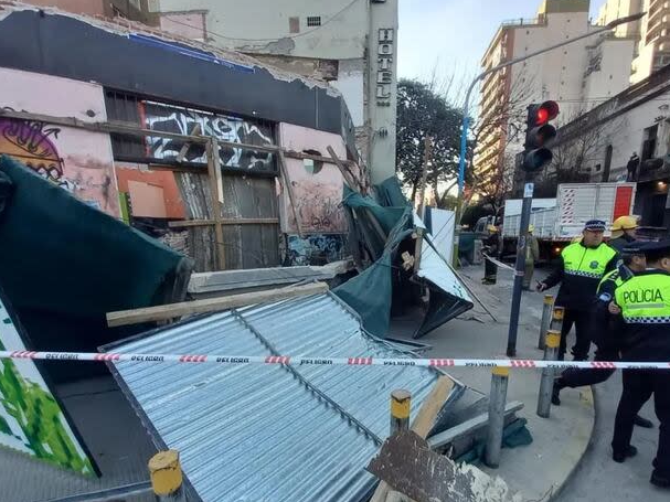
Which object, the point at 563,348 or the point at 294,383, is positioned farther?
the point at 563,348

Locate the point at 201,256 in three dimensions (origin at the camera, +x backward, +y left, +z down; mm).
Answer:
(-7149, 2413, 106)

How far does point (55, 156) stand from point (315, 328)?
5.17 metres

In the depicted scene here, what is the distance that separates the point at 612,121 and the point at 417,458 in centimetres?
2931

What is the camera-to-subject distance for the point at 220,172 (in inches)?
279

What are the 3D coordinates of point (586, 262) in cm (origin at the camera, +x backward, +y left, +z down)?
(-444, -296, 13)

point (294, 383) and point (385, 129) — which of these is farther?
point (385, 129)

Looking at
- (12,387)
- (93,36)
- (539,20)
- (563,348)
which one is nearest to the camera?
(12,387)

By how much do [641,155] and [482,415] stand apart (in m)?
25.1

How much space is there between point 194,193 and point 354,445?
6.06 meters

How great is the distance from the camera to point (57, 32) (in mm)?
6056

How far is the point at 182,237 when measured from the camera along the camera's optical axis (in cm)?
690

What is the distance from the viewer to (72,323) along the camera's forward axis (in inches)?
151

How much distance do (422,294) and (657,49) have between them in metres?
69.4

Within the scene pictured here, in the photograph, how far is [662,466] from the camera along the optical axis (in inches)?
108

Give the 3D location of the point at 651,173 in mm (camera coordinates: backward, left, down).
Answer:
(-19968, -16742, -4070)

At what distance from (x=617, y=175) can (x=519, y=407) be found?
26423 millimetres

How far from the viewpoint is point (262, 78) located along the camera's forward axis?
331 inches

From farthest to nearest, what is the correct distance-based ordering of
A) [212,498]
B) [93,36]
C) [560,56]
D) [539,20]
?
[539,20]
[560,56]
[93,36]
[212,498]

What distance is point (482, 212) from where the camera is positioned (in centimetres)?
3476

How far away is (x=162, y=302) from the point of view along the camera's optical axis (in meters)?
3.51

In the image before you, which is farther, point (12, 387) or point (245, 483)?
point (12, 387)

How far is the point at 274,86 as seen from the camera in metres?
8.62
